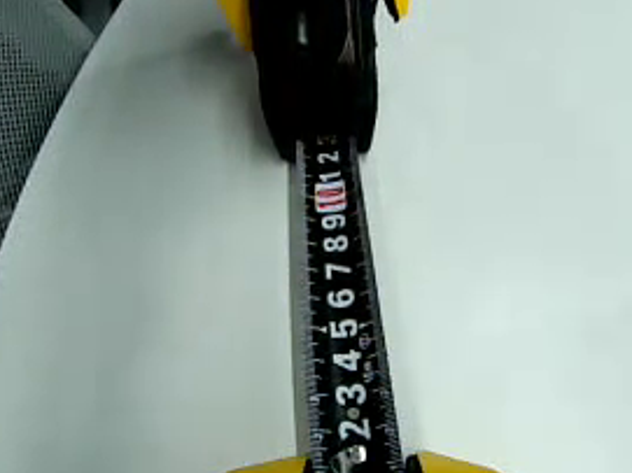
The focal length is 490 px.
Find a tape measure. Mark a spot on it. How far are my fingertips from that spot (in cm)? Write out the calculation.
Where the fingertips would meet: at (377, 437), depth ≈ 12.5 cm
Tape measure: at (339, 320), depth ≈ 14.2 cm
Ahead = object depth - fingertip depth = 14.2 - 12.5 = 1.7 cm
Right of the fingertips ≈ -1.1 cm
Down from the fingertips ≈ -3.0 cm
Total distance = √(ahead² + right² + down²) = √(1.7² + (-1.1)² + (-3.0)²) = 3.6 cm
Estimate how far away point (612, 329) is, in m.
0.145
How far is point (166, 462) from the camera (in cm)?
12.5
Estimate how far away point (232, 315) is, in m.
0.155
